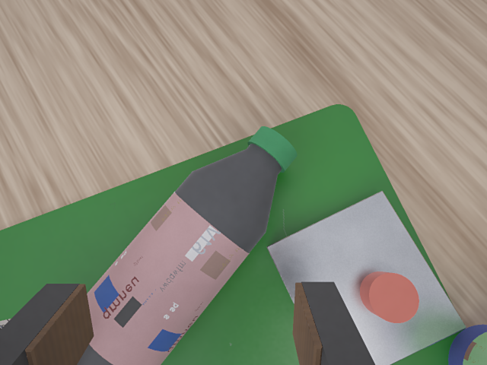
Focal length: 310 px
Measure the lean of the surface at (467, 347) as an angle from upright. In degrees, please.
1 deg
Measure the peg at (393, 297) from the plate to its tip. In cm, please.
2.0 centimeters
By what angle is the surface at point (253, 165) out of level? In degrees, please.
27 deg
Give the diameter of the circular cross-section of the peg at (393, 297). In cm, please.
2.6 centimeters
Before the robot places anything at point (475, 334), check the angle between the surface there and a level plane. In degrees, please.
89 deg
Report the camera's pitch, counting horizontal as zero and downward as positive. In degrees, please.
75 deg
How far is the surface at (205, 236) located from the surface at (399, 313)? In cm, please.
11.1 centimeters
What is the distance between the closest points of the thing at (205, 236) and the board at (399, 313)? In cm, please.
0.9 centimeters
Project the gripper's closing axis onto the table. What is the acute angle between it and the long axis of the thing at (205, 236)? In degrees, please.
50 deg
